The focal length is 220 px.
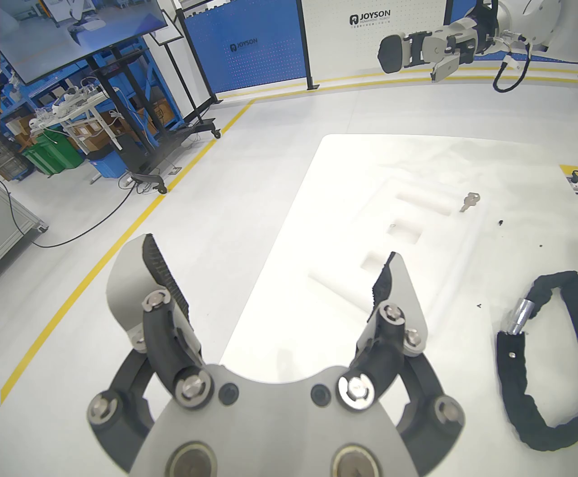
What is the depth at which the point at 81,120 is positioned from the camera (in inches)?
81.45

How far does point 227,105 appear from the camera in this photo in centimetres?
315.6

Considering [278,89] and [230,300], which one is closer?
[230,300]

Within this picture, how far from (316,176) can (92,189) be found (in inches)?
114.47

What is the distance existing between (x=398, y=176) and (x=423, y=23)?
9.350 ft

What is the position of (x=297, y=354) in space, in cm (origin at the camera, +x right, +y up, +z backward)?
(3.1, -16.1, -31.0)

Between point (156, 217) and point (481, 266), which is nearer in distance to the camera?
point (481, 266)

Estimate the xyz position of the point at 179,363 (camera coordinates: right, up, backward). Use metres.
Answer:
(-0.031, -0.038, -0.067)

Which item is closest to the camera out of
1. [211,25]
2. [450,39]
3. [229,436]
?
[229,436]

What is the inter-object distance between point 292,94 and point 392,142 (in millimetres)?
2777

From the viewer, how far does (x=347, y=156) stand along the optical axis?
0.599 m

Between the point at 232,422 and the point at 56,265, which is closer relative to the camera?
the point at 232,422

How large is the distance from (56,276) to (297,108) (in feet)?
9.162

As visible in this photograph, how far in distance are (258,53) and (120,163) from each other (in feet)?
7.213

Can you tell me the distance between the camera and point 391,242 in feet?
1.200

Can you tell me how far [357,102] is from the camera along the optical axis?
2.218 metres

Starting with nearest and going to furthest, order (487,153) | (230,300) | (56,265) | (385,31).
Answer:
(487,153) → (230,300) → (56,265) → (385,31)

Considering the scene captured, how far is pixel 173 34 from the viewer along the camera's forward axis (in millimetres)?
2052

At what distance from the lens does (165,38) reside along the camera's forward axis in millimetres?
2042

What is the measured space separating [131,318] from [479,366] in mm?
389

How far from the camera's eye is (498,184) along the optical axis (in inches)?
17.46

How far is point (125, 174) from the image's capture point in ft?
7.857

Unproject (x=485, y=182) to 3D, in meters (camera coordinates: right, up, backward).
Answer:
(0.465, 0.135, -0.453)
